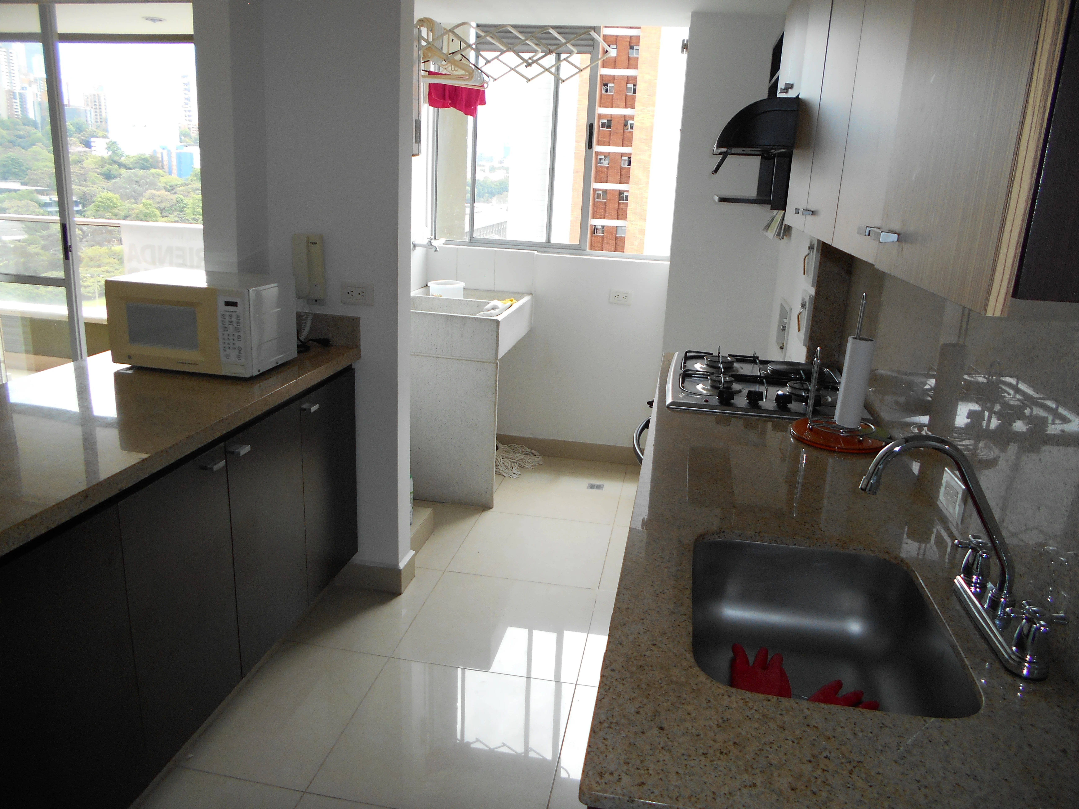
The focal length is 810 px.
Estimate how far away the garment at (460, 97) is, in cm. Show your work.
Endpoints: (427, 96), (485, 101)
Real size ≈ 27.6 cm
Size in the image = √((485 − 427)² + (101 − 96)²) = 58 px
Distance = focal length × real size / size in the image = 810 × 27.6 / 58 = 385.4 cm
